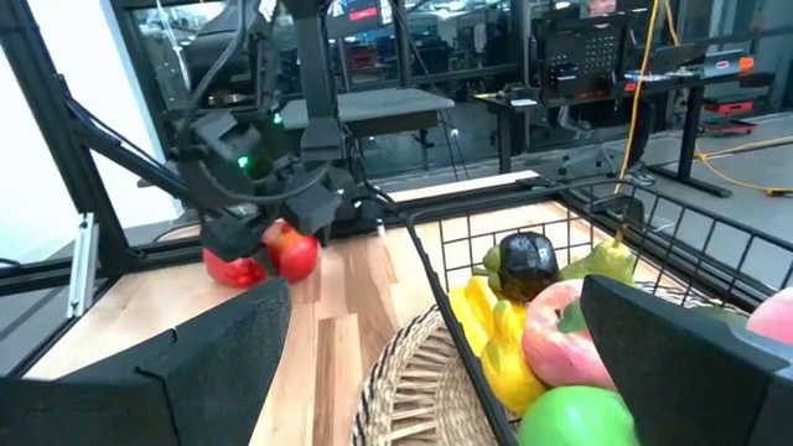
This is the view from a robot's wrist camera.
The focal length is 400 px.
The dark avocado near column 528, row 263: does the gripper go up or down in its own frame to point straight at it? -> down
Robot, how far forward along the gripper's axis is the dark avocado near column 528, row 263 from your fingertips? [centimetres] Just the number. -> 20.3
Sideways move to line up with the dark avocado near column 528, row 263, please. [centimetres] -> right 9.1
